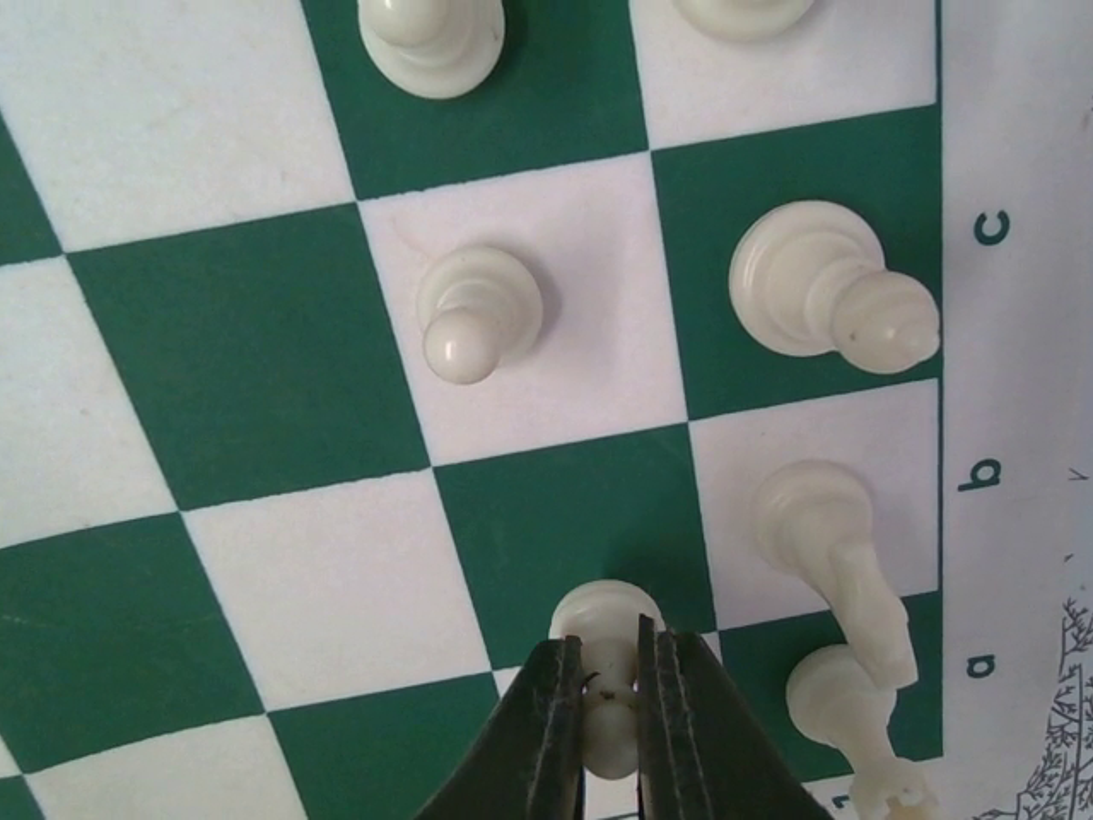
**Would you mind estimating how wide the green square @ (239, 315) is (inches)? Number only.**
1.4

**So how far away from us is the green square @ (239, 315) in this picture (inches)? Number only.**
3.7

